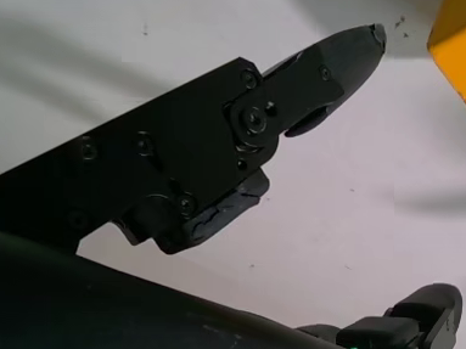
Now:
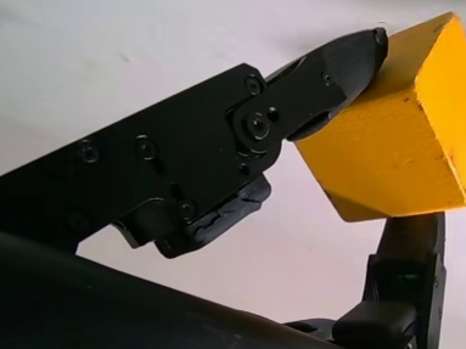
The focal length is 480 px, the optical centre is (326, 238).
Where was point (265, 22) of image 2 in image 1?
[397, 164]
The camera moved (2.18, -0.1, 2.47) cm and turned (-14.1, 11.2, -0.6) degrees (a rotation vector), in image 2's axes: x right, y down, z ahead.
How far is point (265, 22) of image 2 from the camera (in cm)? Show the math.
Match in image 1: (397, 164)
Lens distortion: small
Without the rotation = (397, 164) rotated by (14.1, -11.2, 0.6) degrees = (305, 37)
Parallax in x = 305 - 265 = 40 px
Pixels from centre = 305 - 326 = -21 px
Depth = (focal length * move right - pixels from centre * move ahead) / parallax = (480 * 2.18 - (-21) * 2.47) / 40 = (1046.4 - (-51.87)) / 40 = 1098.27 / 40 = 27.5 cm
